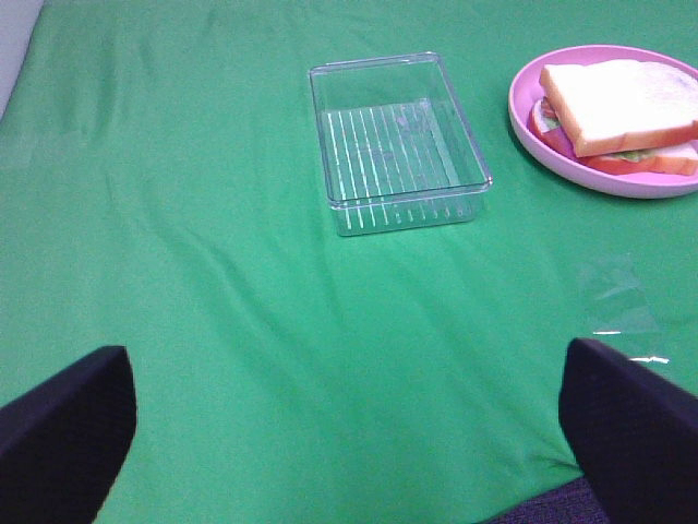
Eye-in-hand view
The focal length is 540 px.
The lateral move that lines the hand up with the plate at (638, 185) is 24.4 centimeters right.
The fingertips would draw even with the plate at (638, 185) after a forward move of 32.7 centimeters.
